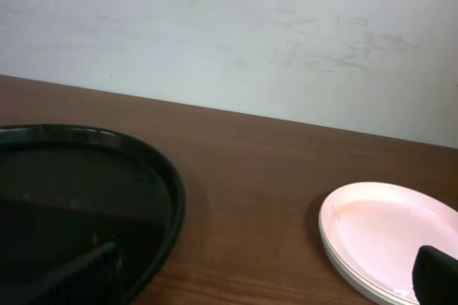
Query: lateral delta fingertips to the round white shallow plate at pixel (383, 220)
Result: right: 14.7 centimeters
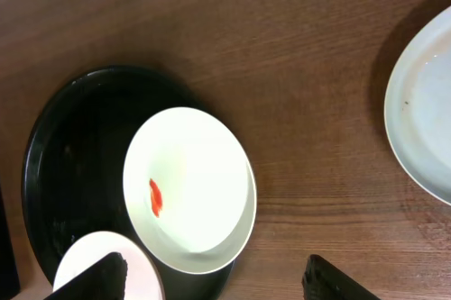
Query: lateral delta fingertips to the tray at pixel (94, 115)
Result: left: 17.3 centimeters
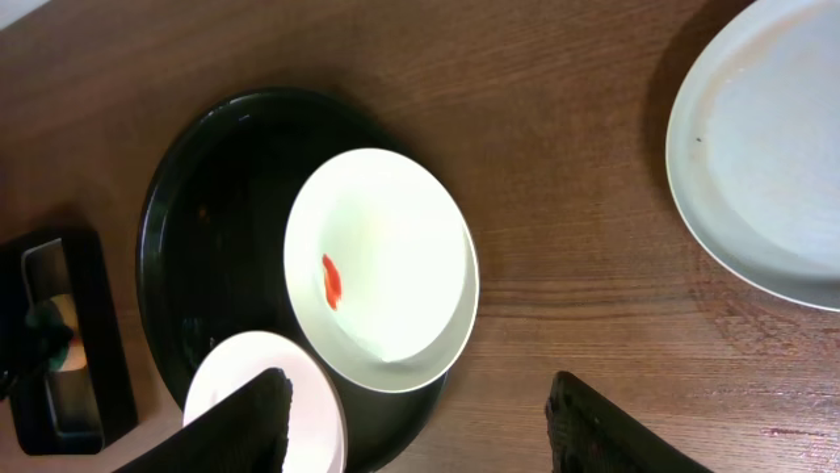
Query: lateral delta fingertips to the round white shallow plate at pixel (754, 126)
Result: right: 20.2 centimeters
